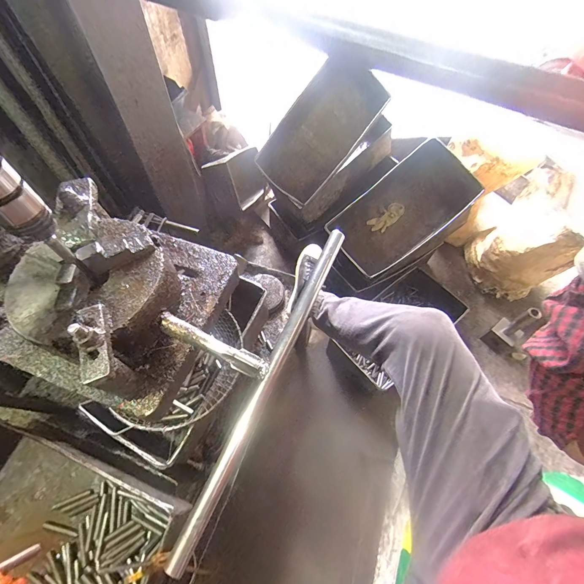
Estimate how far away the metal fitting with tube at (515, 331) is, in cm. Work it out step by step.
Edges: (493, 351), (538, 308)
Physical size ≈ 27.0 cm
Size in the image = √((538 - 493)² + (351 - 308)²) = 62 px
Focal length ≈ 310 px
Distance from the camera = focal length · physical size / size in the image = 310 · 27.0 / 62 = 135.0 cm
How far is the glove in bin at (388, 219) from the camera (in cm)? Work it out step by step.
Edges: (370, 230), (403, 204)
Physical size ≈ 19.9 cm
Size in the image = √((403 - 370)² + (230 - 204)²) = 42 px
Distance from the camera = focal length · physical size / size in the image = 310 · 19.9 / 42 = 146.9 cm
